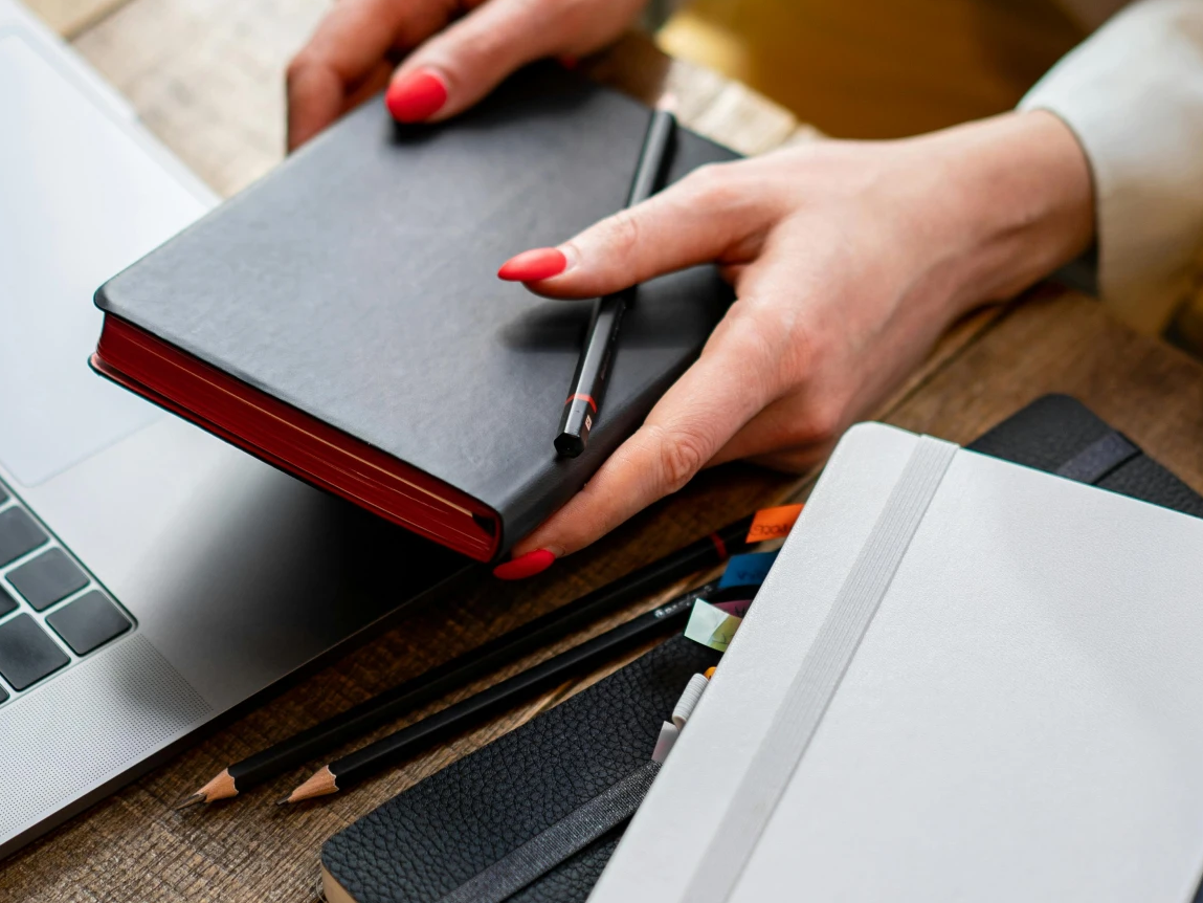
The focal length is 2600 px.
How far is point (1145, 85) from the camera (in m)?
0.827
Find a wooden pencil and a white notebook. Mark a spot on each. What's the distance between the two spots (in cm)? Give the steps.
Wooden pencil: at (470, 668), depth: about 70.8 cm
White notebook: at (942, 816), depth: about 61.7 cm
Offset in the image plane: about 11.7 cm
Depth offset = 70.8 - 61.7 = 9.1 cm
Distance = sqrt(offset in the image plane^2 + depth offset^2) = sqrt(11.7^2 + 9.1^2) = 14.8 cm
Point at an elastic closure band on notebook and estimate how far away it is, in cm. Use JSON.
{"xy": [778, 754], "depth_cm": 63.0}
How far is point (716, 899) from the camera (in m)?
0.608
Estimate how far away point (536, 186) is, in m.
0.759
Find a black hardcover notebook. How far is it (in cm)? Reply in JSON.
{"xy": [581, 779], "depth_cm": 67.6}
